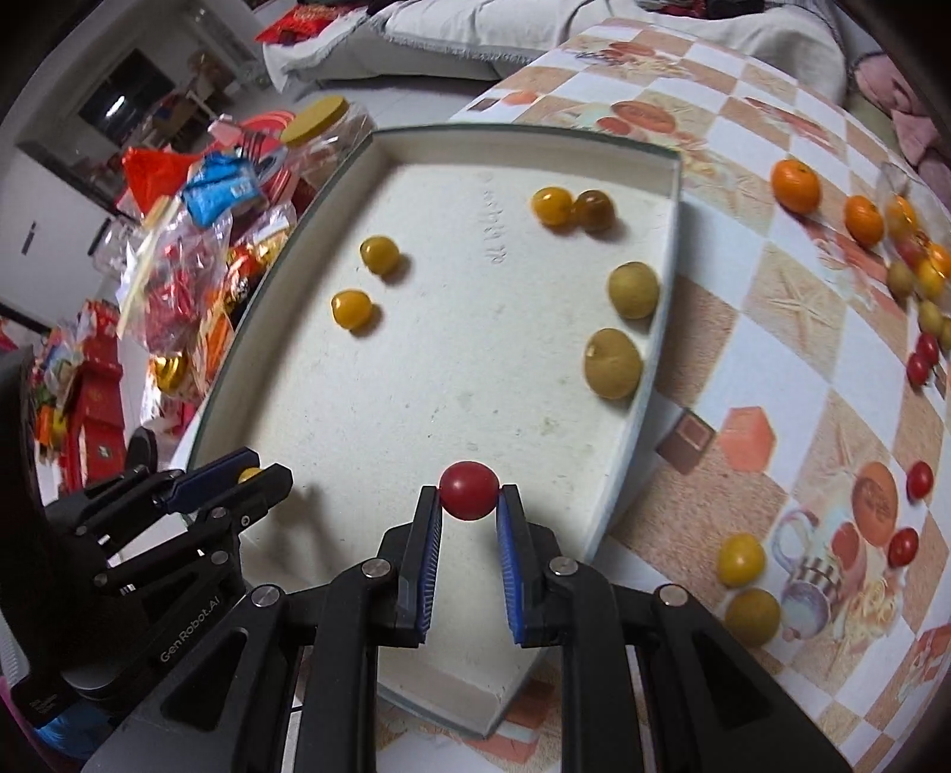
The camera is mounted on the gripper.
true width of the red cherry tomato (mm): 20
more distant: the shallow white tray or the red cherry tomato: shallow white tray
